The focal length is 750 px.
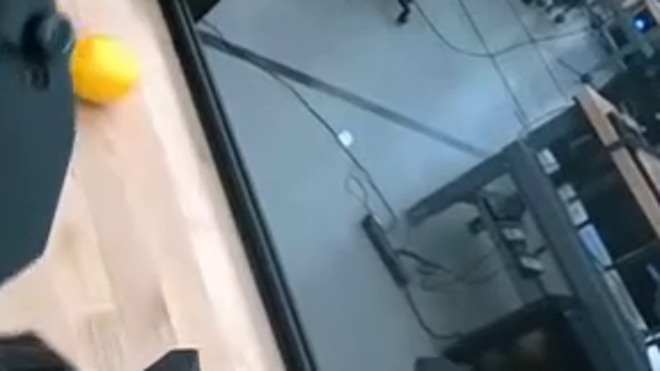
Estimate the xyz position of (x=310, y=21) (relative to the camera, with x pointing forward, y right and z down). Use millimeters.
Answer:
(3446, -101, -735)

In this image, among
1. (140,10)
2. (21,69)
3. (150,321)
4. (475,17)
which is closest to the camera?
(21,69)

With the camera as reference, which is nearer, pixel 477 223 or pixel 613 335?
pixel 613 335

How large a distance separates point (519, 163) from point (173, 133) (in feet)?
8.027

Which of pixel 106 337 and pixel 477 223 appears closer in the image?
pixel 106 337

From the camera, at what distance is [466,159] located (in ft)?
13.351

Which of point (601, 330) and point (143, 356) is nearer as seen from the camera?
point (143, 356)

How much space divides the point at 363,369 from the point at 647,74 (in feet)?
5.775

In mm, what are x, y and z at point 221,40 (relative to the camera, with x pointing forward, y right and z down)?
(2707, -401, -522)

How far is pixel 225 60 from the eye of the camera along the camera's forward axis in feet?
8.727

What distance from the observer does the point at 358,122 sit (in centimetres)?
324.2

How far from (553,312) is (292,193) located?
93.3 cm

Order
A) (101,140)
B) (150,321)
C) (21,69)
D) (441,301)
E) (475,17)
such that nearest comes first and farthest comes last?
(21,69) → (150,321) → (101,140) → (441,301) → (475,17)

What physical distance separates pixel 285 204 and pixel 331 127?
67.4 cm

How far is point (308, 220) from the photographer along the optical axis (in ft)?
8.146

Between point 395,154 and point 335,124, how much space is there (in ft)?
1.386

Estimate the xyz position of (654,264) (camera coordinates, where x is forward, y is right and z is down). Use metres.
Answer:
(3.103, 1.284, 0.324)

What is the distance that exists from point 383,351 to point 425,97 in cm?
194.6

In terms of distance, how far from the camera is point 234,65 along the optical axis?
268.5 cm

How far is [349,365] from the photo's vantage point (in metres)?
2.199

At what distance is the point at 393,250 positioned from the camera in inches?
109.69

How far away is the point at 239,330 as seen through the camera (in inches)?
23.22

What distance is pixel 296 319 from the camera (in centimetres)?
63.8
